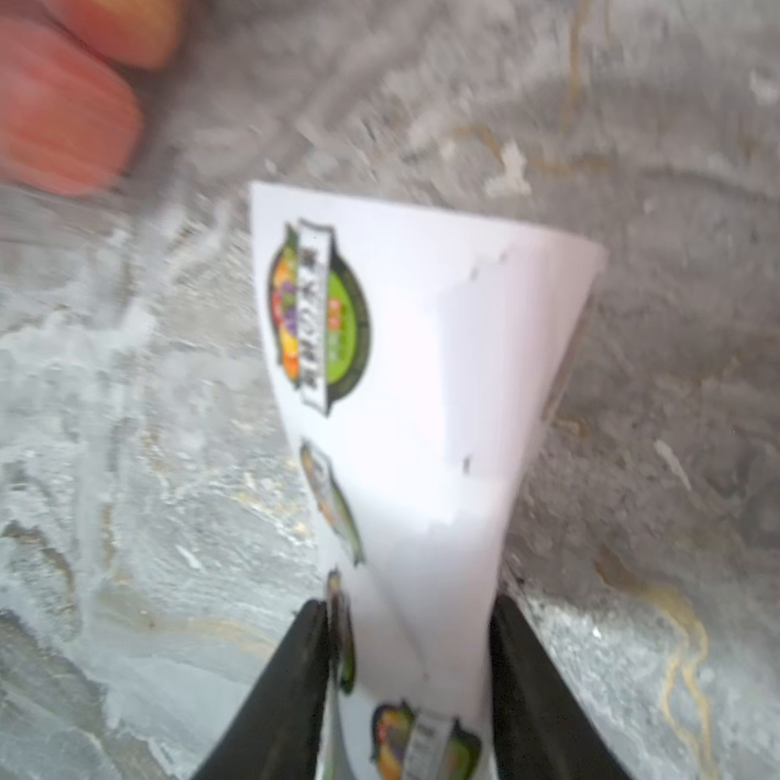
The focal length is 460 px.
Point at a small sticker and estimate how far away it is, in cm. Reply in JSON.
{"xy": [426, 747], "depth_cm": 7.7}
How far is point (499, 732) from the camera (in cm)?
7.9
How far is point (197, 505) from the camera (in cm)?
16.6
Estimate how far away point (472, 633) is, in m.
0.070
